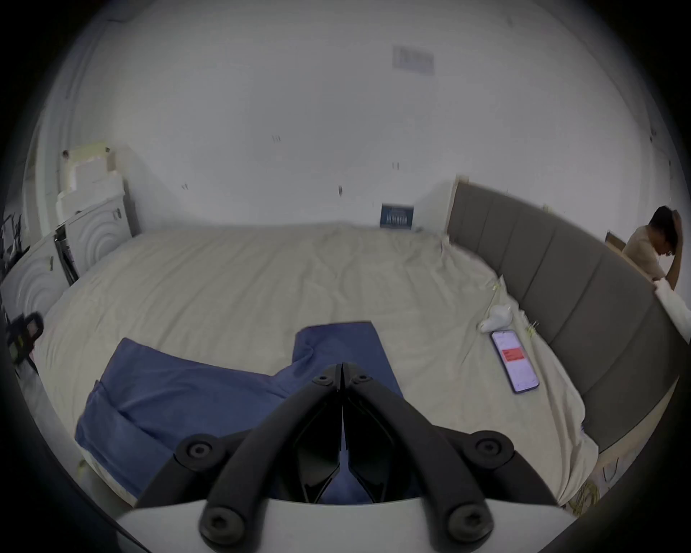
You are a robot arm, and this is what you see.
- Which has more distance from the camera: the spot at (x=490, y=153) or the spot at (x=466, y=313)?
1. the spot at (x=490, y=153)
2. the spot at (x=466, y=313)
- 1
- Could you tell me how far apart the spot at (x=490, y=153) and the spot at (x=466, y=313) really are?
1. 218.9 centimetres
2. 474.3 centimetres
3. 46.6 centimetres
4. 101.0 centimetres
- 4
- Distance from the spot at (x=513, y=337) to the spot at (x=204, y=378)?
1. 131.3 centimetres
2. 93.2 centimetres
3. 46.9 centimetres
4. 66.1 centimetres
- 4
